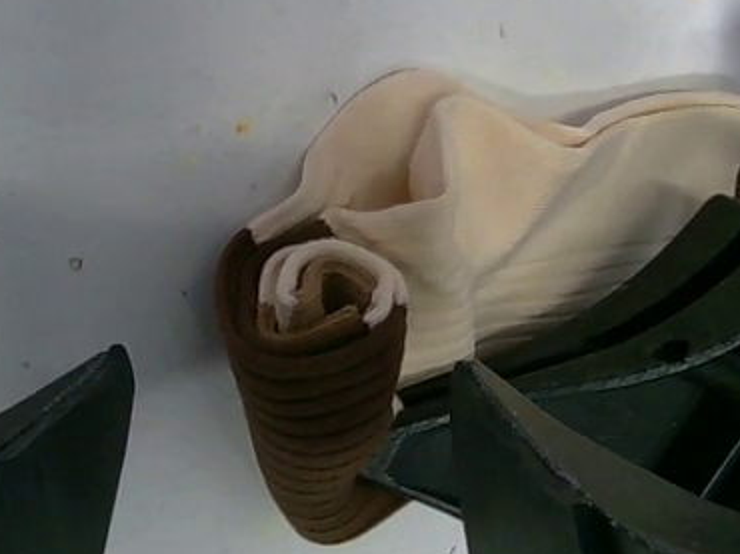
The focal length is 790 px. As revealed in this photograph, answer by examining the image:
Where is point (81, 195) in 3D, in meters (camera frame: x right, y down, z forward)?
(-0.055, -0.016, 0.146)

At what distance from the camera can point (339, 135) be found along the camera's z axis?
17.5cm

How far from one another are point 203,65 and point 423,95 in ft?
0.18

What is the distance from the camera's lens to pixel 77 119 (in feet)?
0.46

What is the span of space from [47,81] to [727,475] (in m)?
0.17

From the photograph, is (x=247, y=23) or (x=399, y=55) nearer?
(x=247, y=23)

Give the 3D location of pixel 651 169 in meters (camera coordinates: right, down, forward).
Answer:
(0.084, -0.032, 0.240)

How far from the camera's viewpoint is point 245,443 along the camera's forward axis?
0.634ft

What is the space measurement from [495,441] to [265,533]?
0.11 m

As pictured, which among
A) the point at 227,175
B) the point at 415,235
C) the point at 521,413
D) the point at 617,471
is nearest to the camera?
the point at 617,471

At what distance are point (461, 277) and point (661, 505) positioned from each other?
0.398 feet

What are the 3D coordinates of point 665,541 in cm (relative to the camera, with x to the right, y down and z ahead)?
(2.6, 2.3, 7.0)

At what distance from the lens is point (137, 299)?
16.1 centimetres

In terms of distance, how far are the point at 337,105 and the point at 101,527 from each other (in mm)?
98

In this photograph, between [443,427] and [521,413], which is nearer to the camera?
[521,413]

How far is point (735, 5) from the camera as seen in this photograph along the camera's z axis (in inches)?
9.45

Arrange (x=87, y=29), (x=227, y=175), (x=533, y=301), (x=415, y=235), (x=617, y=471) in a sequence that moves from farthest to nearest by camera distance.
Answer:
(x=533, y=301)
(x=415, y=235)
(x=227, y=175)
(x=87, y=29)
(x=617, y=471)

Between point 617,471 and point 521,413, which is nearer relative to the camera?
point 617,471

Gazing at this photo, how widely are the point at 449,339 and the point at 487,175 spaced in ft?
0.14

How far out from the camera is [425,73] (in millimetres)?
182

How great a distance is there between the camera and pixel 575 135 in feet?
0.71

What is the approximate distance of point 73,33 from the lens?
0.441ft

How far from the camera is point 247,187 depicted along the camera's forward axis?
0.546 feet
